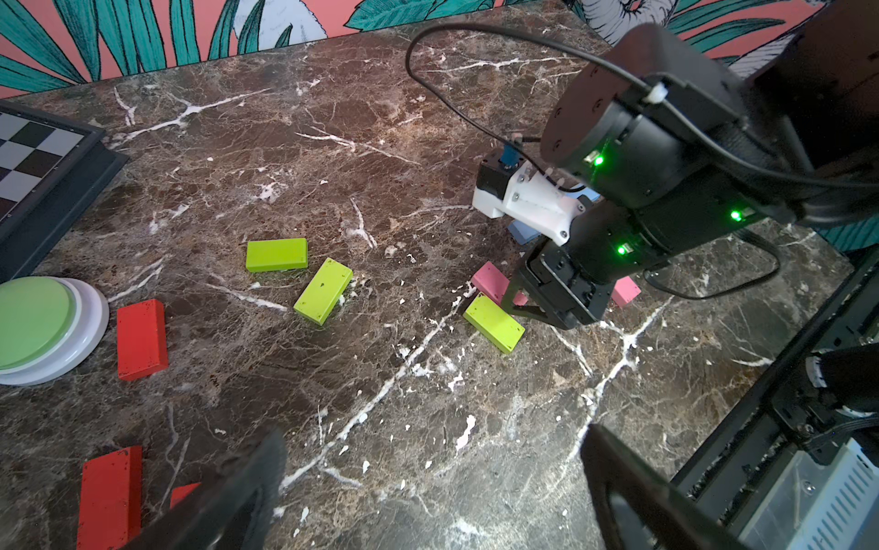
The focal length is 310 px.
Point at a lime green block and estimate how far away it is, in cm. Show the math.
Location: (499, 327)
Edges: (472, 303), (517, 343)
Apparent size = √((517 - 472)² + (343 - 303)²) = 60 px
True size ≈ 6.0 cm
Depth = focal length · true size / apparent size = 310 · 6.0 / 60 = 31.0 cm
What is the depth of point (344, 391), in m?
0.290
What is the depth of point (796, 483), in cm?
31.5
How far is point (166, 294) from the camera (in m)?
0.303
